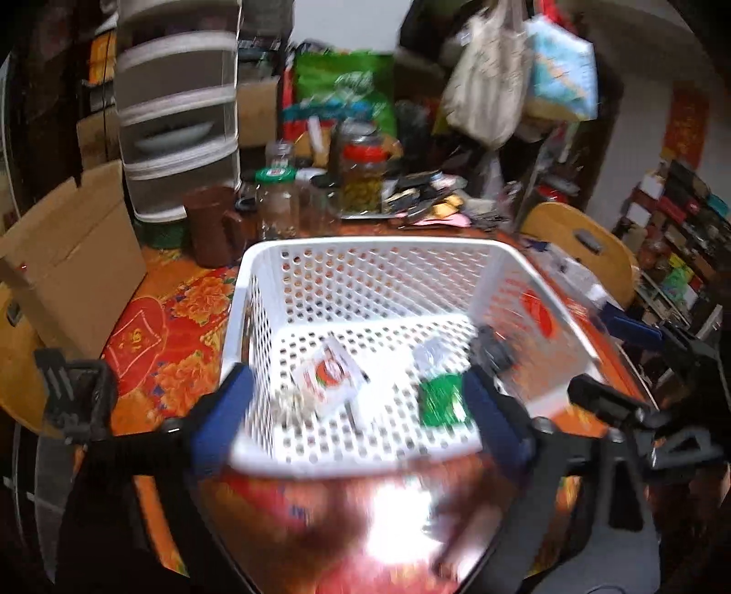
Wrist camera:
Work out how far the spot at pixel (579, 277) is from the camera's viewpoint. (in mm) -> 608
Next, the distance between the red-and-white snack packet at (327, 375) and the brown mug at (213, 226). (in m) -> 0.264
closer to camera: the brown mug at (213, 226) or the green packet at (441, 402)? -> green packet
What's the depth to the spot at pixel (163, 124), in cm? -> 31.6
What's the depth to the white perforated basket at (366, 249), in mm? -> 278
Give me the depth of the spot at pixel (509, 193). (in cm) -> 83.0
